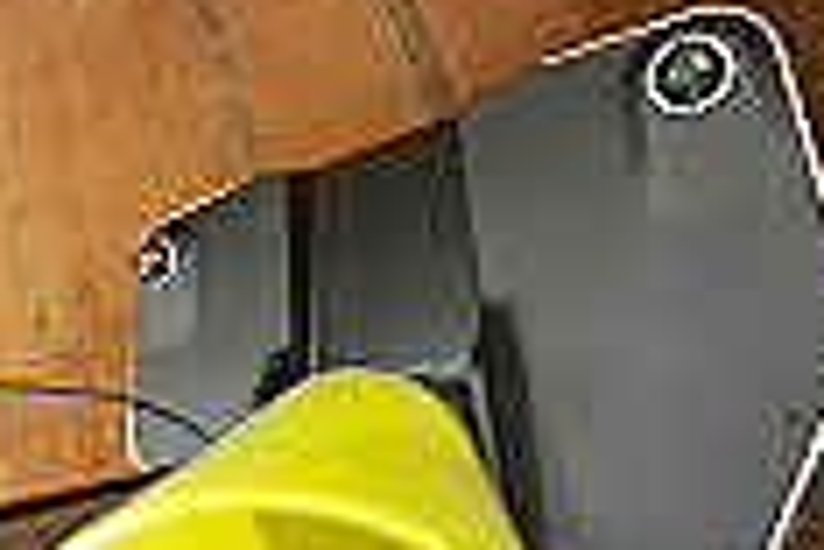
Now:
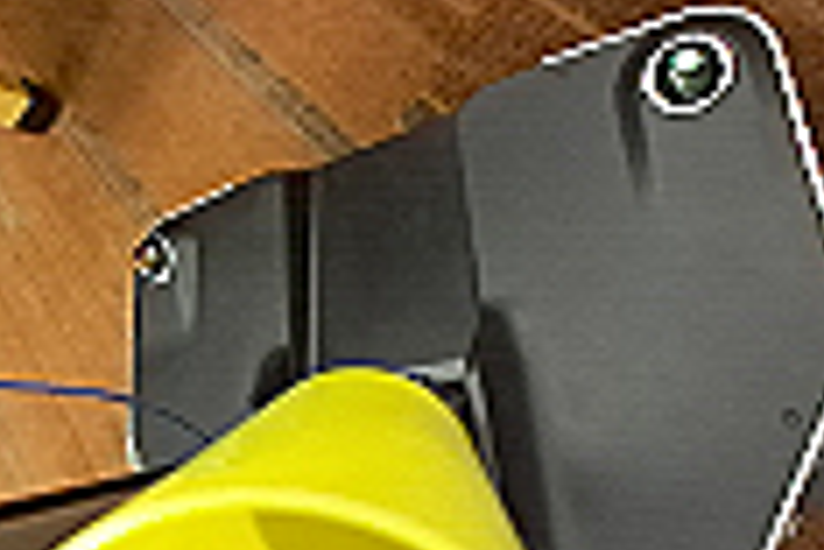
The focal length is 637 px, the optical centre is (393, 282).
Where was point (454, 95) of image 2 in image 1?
hidden
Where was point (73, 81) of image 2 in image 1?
out of view
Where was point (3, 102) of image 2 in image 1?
out of view
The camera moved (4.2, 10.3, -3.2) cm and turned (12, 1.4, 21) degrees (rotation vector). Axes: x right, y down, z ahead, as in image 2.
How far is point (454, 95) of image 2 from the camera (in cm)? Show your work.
Same point in image 1: hidden, so can't triangulate
Depth ≈ 83.5 cm
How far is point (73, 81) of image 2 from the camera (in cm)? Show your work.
Same point in image 1: out of view, so can't triangulate
Depth ≈ 123.5 cm
